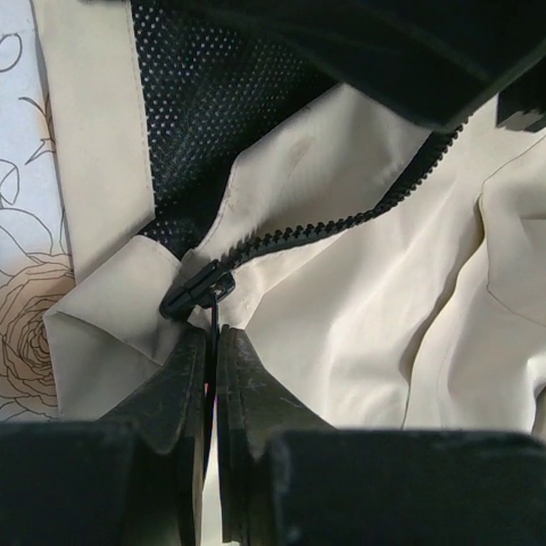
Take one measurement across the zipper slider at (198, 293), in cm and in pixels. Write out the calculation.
True span ≈ 2.2 cm
Opposite edges: (165, 317), (230, 271)
Span in pixels = √((230 - 165)² + (317 - 271)²) = 80 px
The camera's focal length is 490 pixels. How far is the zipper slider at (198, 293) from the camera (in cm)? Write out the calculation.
Distance from the camera = focal length × true span / span in pixels = 490 × 2.2 / 80 = 13.5 cm
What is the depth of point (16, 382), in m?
0.119
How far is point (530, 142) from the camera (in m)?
0.311
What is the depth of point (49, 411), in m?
0.125
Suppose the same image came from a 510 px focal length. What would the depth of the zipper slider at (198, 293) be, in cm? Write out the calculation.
Distance from the camera = focal length × true span / span in pixels = 510 × 2.2 / 80 = 14.0 cm
